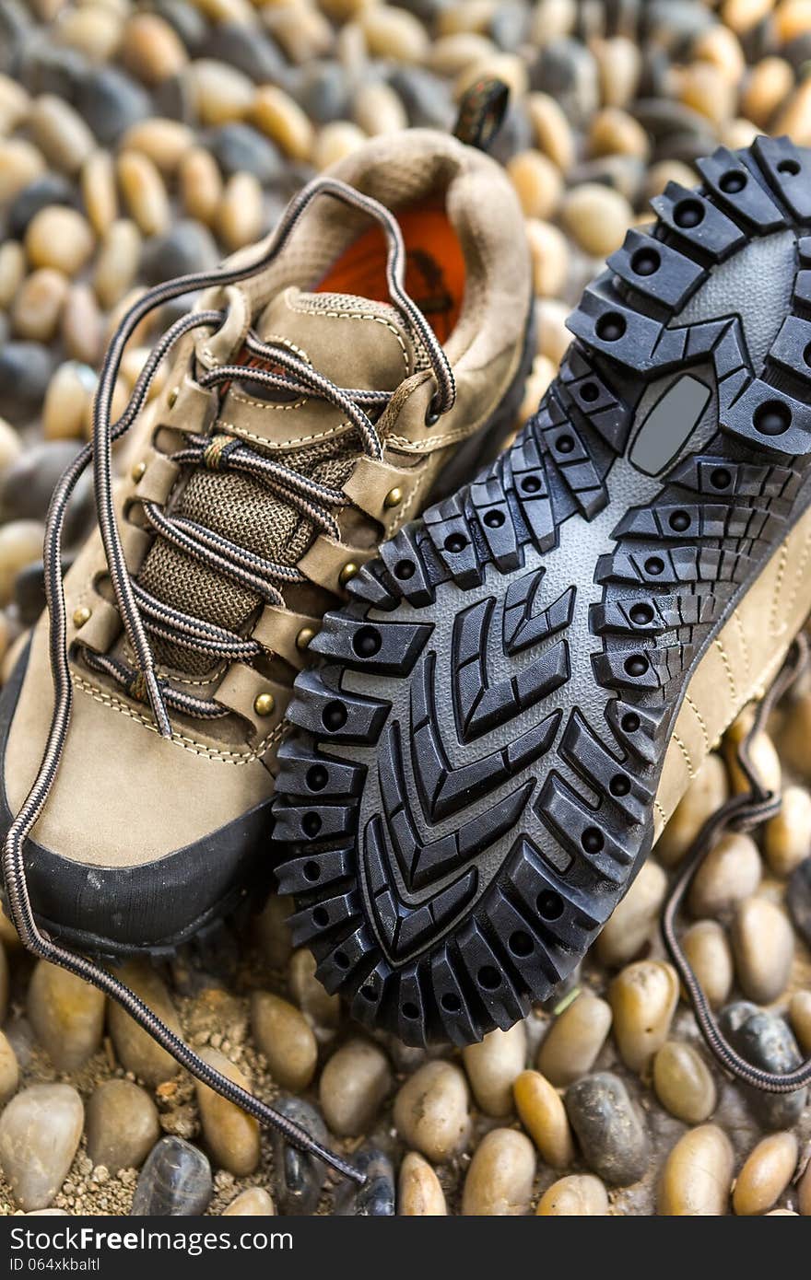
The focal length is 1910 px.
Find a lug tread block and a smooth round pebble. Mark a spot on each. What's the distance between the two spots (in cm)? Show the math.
Lug tread block: at (371, 644), depth: about 59.6 cm
Smooth round pebble: at (434, 1111), depth: about 59.3 cm
Offset across the image: about 14.7 cm
Depth offset = 59.6 - 59.3 = 0.3 cm
Total distance = sqrt(offset across the image^2 + depth offset^2) = sqrt(14.7^2 + 0.3^2) = 14.7 cm
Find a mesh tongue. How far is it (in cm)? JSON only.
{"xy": [331, 461], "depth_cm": 63.1}
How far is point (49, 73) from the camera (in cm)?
83.8
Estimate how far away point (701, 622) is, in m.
0.602
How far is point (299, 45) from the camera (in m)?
0.867
